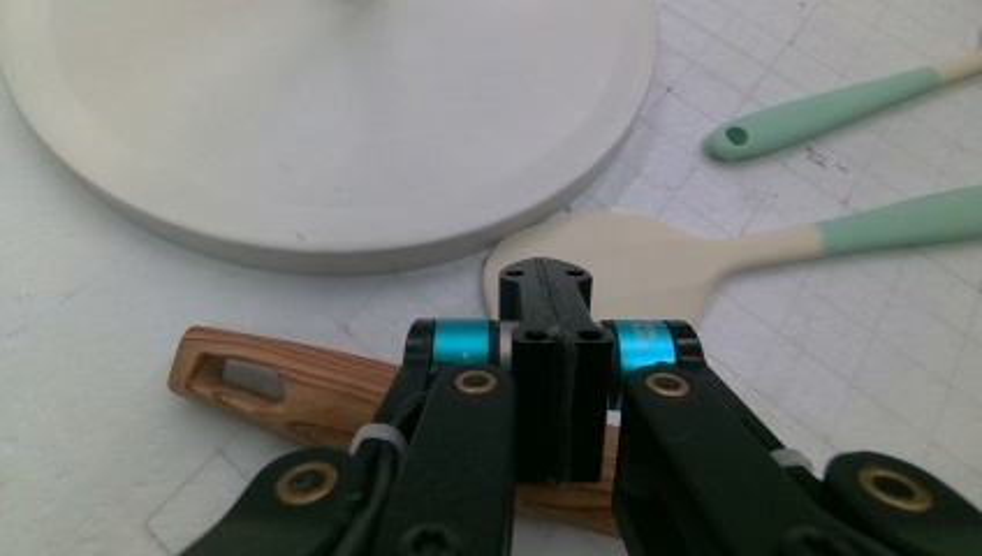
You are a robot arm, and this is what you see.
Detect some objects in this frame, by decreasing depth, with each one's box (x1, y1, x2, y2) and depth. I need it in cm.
mint green handle utensil: [706, 51, 982, 160]; 17.3 cm
mint green handle utensil: [815, 185, 982, 255]; 16.3 cm
beige spoon: [484, 185, 982, 322]; 14.3 cm
white round lid: [0, 0, 655, 273]; 14.0 cm
brown wooden handle utensil: [169, 327, 618, 537]; 11.0 cm

